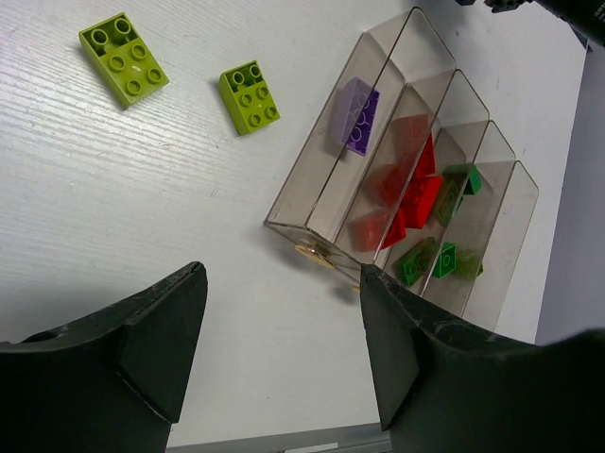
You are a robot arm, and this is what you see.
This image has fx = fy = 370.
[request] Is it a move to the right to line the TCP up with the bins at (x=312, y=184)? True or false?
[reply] True
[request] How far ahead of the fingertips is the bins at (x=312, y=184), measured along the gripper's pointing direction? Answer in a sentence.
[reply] Along where the gripper points, the separation between its tips and the bins at (x=312, y=184) is 0.139 metres.
